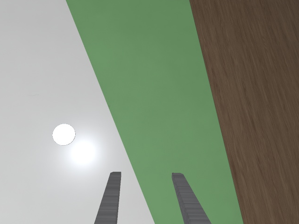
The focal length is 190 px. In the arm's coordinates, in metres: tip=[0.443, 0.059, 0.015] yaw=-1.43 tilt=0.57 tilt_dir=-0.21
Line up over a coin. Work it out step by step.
Coin: at (63, 134)
Where the gripper would land: (124, 167)
Error right in the picture ≈ -0.060 m
Error up in the picture ≈ 0.031 m
Picture right, in the arm's axes = (cos(yaw), sin(yaw)) = (cos(-1.43), sin(-1.43)) = (0.140, -0.990)
Picture up, in the arm's axes = (-sin(yaw), cos(yaw)) = (0.990, 0.140)
Move = error right × picture right + error up × picture up = -0.060 × (0.140, -0.990) + 0.031 × (0.990, 0.140) = (0.022, 0.064) m
New position = tip + move = (0.443, 0.059) + (0.022, 0.064) = (0.465, 0.123) m
Length of the move = √(0.022² + 0.064²) = 0.068 m
Lined up before the move (within 0.02 m)? 0.068 ≥ 0.02, so no
